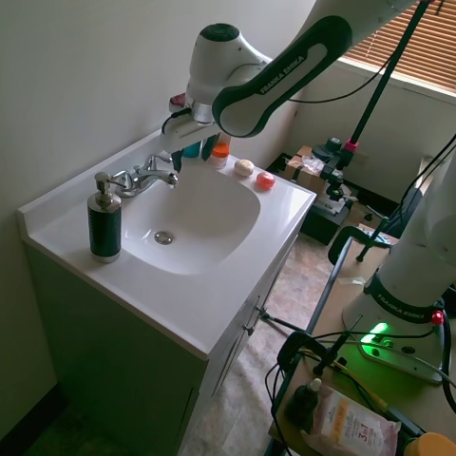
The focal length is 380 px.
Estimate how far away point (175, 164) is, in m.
0.926
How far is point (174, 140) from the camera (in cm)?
80.8
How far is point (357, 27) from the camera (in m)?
0.536
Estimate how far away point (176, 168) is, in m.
0.934
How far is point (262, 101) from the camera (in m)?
0.625
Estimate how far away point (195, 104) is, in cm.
76.5
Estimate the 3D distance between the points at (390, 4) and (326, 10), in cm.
8.6
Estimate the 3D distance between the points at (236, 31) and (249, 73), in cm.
8.0
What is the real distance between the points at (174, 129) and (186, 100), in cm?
6.6
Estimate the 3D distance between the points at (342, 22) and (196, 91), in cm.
29.7
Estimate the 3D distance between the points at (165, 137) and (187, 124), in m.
0.053
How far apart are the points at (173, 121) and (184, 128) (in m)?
0.032
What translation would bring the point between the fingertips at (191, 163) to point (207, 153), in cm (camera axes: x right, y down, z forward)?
4.1, -2.5, -1.0
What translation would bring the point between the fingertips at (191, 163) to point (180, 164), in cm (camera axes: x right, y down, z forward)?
-2.8, 1.1, -5.1
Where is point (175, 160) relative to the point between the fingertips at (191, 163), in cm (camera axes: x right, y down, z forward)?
-3.9, 0.0, -5.5
